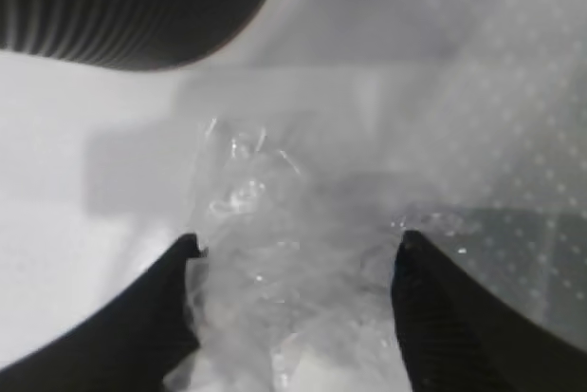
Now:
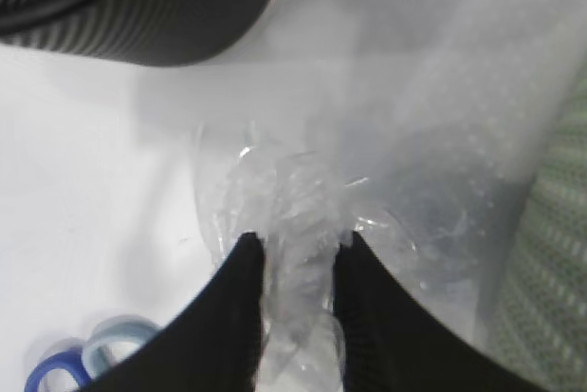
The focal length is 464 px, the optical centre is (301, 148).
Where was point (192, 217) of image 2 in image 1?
hidden
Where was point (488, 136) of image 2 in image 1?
[527, 162]
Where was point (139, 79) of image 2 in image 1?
[104, 86]
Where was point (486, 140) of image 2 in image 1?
[525, 167]
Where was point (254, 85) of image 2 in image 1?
[245, 96]
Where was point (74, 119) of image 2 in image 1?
[23, 133]
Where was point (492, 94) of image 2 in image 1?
[533, 112]
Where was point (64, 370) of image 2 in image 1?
out of view
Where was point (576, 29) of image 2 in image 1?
out of view
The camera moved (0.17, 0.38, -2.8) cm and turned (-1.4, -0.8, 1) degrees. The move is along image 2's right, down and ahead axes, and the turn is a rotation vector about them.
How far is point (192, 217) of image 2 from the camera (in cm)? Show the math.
Same point in image 1: hidden, so can't triangulate
Depth by eye: about 16.2 cm
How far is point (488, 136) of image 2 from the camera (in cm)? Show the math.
Same point in image 1: (527, 162)
Lens distortion: small
Corrected for the turn = (527, 162) rotated by (1.4, 0.8, -1) degrees = (535, 147)
Parallax in x = 535 - 488 = 47 px
Pixels from centre = 535 - 301 = 234 px
Depth = (focal length * move right - pixels from centre * move ahead) / parallax = (464 * 0.17 - 234 * (-2.8)) / 47 = (78.88 - (-655.2)) / 47 = 734.08 / 47 = 15.6 cm
